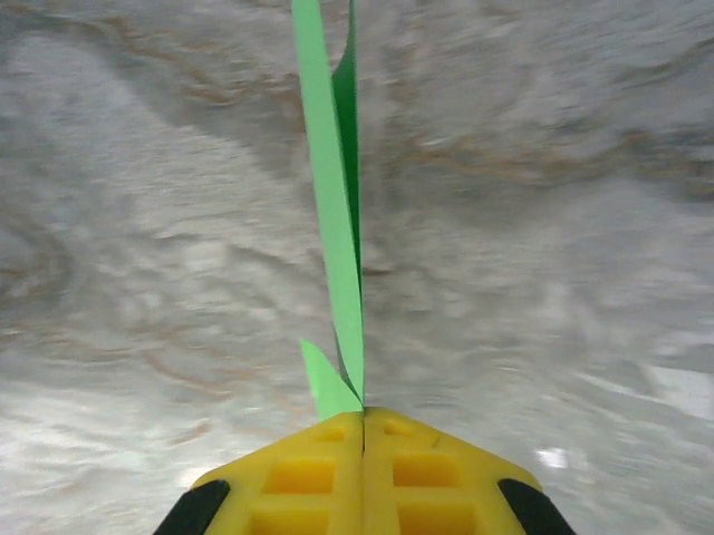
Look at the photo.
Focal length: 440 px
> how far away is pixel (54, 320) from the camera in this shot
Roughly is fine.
Maybe 9 in.
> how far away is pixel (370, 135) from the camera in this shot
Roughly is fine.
Maybe 8 in.
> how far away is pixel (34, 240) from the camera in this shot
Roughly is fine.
Maybe 9 in.
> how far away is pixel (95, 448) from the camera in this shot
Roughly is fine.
Maybe 9 in.
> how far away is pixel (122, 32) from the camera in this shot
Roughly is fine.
Maybe 9 in.
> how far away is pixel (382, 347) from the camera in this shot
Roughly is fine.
Maybe 8 in.
